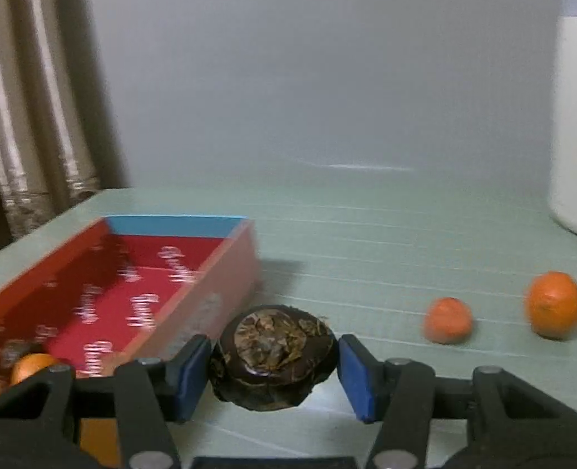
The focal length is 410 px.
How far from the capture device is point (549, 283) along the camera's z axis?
0.740ft

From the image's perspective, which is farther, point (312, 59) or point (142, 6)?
point (142, 6)

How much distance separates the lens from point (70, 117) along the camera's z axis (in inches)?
26.83

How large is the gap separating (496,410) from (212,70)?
612 mm

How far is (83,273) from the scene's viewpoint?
361 millimetres

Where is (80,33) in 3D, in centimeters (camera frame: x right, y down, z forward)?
(-40.0, -39.6, 66.6)

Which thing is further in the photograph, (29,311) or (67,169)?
(67,169)

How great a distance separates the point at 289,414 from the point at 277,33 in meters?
0.48

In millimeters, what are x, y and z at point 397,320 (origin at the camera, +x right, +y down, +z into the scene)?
(78, 61, 285)

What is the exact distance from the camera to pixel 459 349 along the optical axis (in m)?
0.24

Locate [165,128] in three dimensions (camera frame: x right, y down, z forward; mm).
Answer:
(-210, -184, 675)

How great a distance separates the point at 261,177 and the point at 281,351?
0.52 metres

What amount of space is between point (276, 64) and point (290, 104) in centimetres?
6.0

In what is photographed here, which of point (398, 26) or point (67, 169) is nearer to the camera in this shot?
point (398, 26)

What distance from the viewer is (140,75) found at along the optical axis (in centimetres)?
65.1

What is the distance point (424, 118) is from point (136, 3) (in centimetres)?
50.6

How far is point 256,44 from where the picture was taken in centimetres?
54.0

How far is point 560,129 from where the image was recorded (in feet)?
1.08

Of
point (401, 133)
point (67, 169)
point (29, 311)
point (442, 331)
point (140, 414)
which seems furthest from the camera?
point (67, 169)

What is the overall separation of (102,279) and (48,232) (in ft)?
0.83

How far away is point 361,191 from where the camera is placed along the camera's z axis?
0.53 m

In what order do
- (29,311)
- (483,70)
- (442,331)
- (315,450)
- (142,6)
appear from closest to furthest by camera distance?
(315,450) → (442,331) → (29,311) → (483,70) → (142,6)

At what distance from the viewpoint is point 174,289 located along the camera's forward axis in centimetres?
36.0
